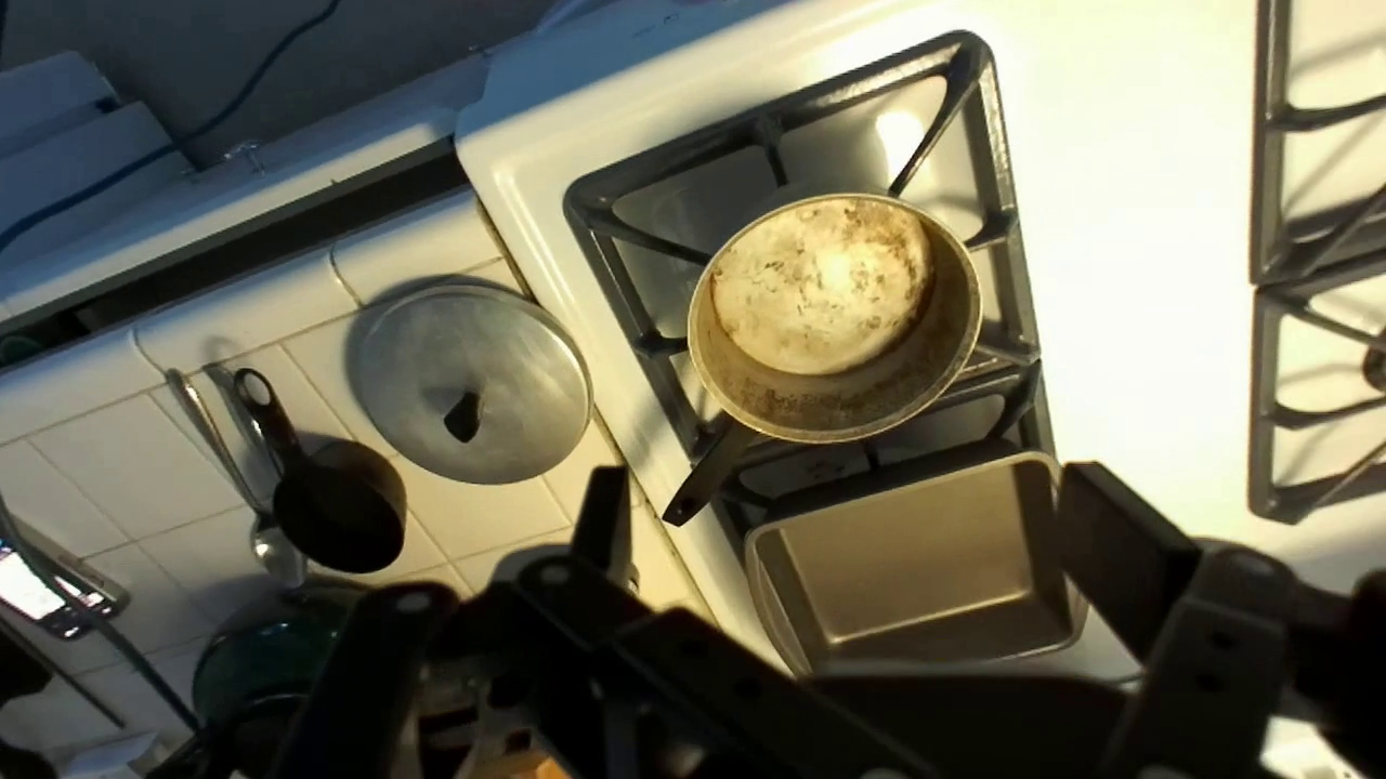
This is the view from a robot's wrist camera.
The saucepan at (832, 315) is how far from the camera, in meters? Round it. 0.50
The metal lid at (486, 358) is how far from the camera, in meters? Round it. 0.52
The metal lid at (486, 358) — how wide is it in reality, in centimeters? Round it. 16
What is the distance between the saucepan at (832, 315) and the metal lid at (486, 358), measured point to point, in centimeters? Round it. 22
